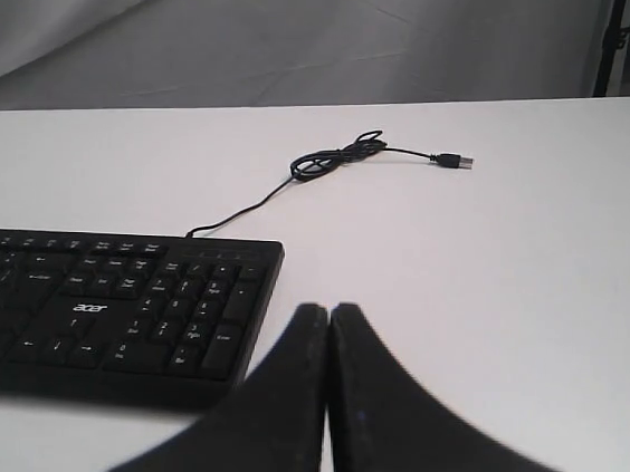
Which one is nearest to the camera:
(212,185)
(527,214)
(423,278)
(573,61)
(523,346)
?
(523,346)

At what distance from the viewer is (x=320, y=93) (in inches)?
39.85

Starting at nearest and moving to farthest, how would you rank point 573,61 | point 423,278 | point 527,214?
point 423,278 < point 527,214 < point 573,61

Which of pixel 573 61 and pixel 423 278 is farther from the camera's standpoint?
pixel 573 61

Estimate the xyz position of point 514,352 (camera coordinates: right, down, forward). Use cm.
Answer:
(11.4, 6.6, 31.8)

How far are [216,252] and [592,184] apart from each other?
1.023 feet

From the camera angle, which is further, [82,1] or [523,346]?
[82,1]

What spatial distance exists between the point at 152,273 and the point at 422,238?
0.634 ft

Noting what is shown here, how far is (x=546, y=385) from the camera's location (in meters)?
0.298

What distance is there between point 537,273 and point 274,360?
321mm

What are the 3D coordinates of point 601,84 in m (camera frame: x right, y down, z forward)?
(0.518, -0.275, 0.991)

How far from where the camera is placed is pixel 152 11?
3.146 feet

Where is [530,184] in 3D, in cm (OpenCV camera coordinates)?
(18.0, -4.3, 46.0)

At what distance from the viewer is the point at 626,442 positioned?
26.8 cm

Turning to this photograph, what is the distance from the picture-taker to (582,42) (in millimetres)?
928

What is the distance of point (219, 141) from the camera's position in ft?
1.863

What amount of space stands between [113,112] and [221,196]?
0.258 metres

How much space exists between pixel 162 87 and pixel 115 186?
597mm

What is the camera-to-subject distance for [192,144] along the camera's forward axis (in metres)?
0.564

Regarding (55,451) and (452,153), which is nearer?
(55,451)

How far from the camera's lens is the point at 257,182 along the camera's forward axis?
492 mm

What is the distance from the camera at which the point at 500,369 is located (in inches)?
12.13

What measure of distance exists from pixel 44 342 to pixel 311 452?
29.5cm
